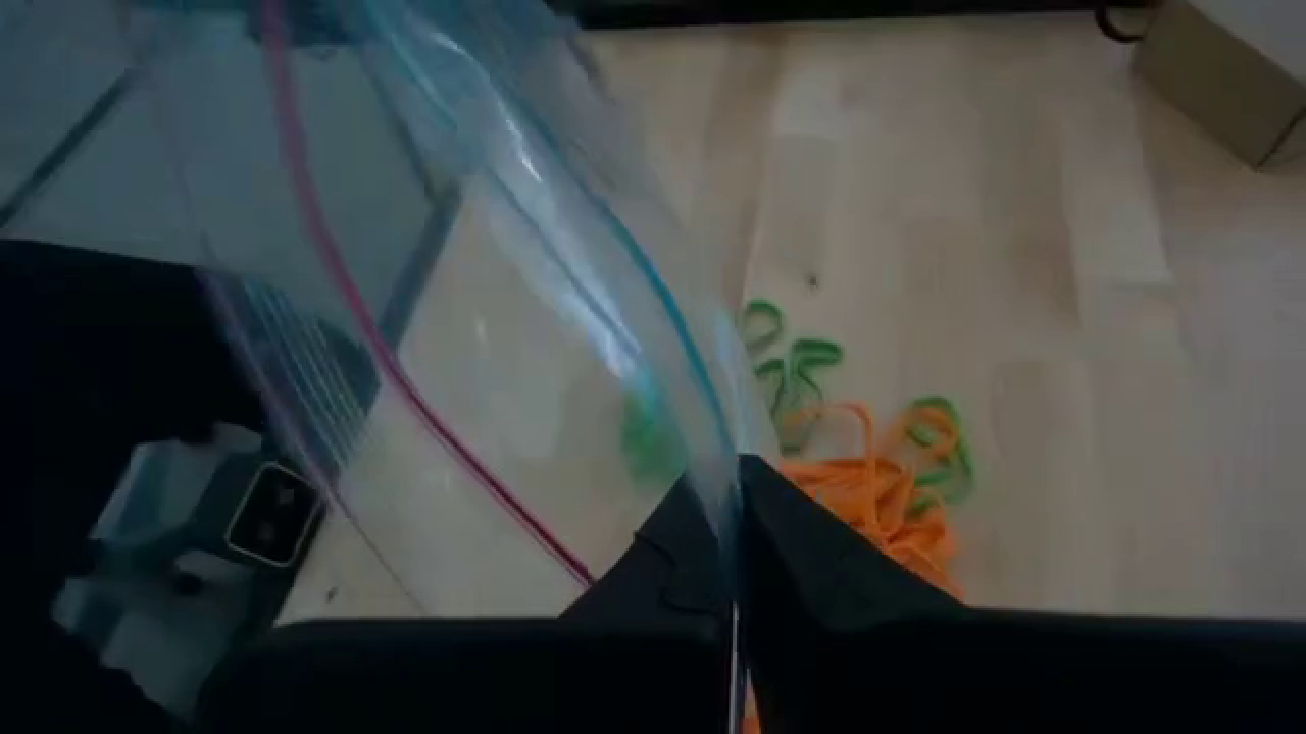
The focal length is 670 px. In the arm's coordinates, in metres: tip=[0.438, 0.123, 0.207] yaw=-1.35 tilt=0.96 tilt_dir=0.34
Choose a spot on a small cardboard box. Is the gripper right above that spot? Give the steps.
Small cardboard box: at (1221, 51)
Spot straight below the gripper: (769, 680)
Offset right in the picture ≈ 0.270 m
Offset up in the picture ≈ 0.292 m
Picture right, in the arm's axes = (cos(yaw), sin(yaw)) = (cos(-1.35), sin(-1.35)) = (0.219, -0.976)
Picture up, in the arm's axes = (-sin(yaw), cos(yaw)) = (0.976, 0.219)
Move = offset right * picture right + offset up * picture up = 0.270 * (0.219, -0.976) + 0.292 * (0.976, 0.219) = (0.344, -0.200) m
New position = tip + move = (0.438, 0.123) + (0.344, -0.200) = (0.782, -0.077) m
Length of the move = sqrt(0.344^2 + (-0.200)^2) = 0.398 m
Lined up (within 0.02 m)? 0.398 >= 0.02, so no
